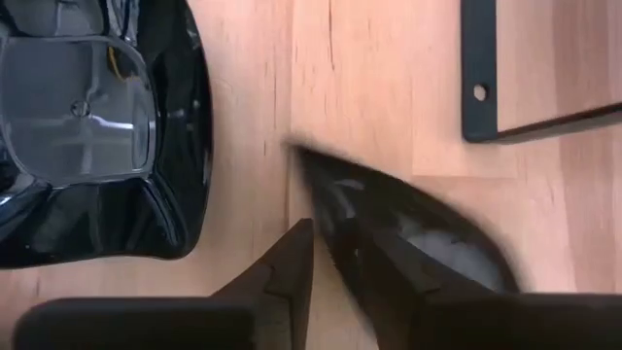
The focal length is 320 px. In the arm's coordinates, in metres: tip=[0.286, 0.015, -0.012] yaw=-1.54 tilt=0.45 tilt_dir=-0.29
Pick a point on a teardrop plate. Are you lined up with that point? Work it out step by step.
Teardrop plate: pixel (418, 228)
Spot straight below the gripper: (338, 232)
Offset right in the image ≈ 0.026 m
Offset up in the image ≈ 0.001 m
Image right, in the arm's axes = (cos(yaw), sin(yaw)) = (cos(-1.54), sin(-1.54)) = (0.031, -1.000)
Image up, in the arm's axes = (-sin(yaw), cos(yaw)) = (1.000, 0.031)
Move = offset right × image right + offset up × image up = 0.026 × (0.031, -1.000) + 0.001 × (1.000, 0.031) = (0.002, -0.026) m
New position = tip + move = (0.286, 0.015) + (0.002, -0.026) = (0.288, -0.011) m
Length of the move = √(0.002² + (-0.026)²) = 0.026 m
Lined up (within 0.02 m)? 0.026 ≥ 0.02, so no
